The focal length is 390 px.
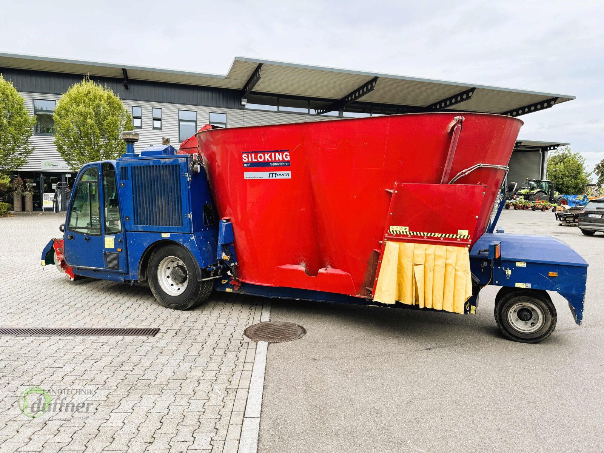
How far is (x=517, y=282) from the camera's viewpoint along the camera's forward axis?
4441 mm

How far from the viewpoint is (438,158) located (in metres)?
4.21

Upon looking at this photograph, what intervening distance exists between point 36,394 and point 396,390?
3.12 metres

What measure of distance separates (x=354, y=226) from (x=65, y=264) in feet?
18.9

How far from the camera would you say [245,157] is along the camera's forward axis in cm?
520

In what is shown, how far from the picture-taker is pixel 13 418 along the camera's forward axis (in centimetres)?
296

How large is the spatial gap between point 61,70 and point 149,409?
2720 centimetres

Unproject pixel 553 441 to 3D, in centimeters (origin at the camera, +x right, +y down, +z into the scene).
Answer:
(179, 152, 275)

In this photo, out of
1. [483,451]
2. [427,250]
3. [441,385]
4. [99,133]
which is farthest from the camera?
[99,133]

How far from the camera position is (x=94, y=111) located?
21.6 m

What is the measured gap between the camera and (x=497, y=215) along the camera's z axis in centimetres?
540

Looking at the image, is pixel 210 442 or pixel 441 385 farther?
pixel 441 385

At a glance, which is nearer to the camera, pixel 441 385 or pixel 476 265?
pixel 441 385

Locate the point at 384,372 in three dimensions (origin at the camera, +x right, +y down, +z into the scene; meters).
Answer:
(0.81, 1.43, 3.80)

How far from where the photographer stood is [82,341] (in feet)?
15.0

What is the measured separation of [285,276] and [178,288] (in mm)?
1843

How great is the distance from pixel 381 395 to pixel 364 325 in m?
1.84

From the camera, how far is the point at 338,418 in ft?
9.91

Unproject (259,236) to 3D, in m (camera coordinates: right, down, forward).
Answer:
(-0.59, 0.14, 5.30)

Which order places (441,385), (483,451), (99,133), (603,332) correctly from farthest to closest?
1. (99,133)
2. (603,332)
3. (441,385)
4. (483,451)

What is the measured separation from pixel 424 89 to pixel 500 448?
26921mm

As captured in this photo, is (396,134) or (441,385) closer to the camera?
(441,385)

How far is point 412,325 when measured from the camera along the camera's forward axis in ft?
16.9
